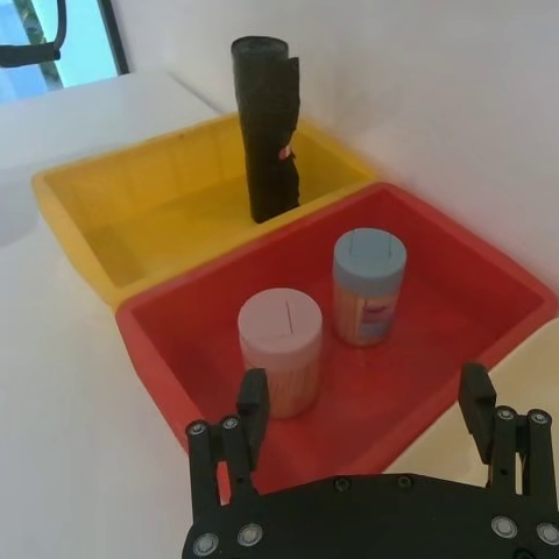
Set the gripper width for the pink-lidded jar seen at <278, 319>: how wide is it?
Best guess: 45 mm.
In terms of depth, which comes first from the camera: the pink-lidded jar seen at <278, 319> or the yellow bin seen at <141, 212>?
the pink-lidded jar
